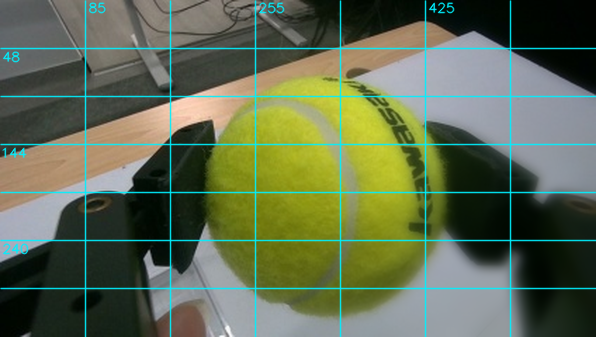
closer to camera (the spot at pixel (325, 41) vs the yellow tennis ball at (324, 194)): the yellow tennis ball at (324, 194)
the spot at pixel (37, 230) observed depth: 25.7 centimetres
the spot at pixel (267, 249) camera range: 7.8 centimetres
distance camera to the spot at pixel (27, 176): 31.9 centimetres
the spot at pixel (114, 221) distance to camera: 6.7 centimetres
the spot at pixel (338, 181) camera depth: 7.2 centimetres
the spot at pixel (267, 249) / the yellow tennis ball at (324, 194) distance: 2.1 centimetres
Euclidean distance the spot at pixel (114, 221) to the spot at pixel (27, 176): 35.1 centimetres
